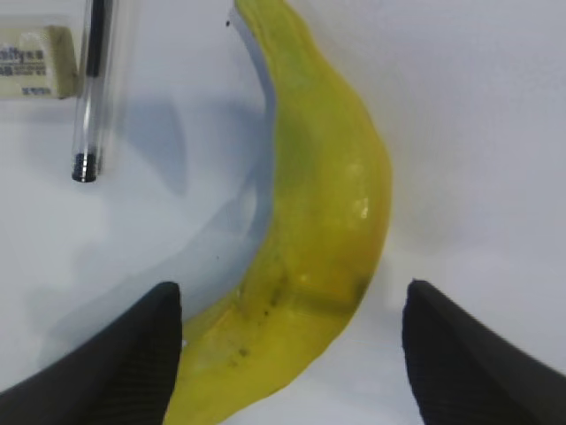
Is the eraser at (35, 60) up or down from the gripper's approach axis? up
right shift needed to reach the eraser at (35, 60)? no
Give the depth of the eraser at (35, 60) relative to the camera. 137mm
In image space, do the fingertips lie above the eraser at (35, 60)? no
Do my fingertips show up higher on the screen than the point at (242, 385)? yes
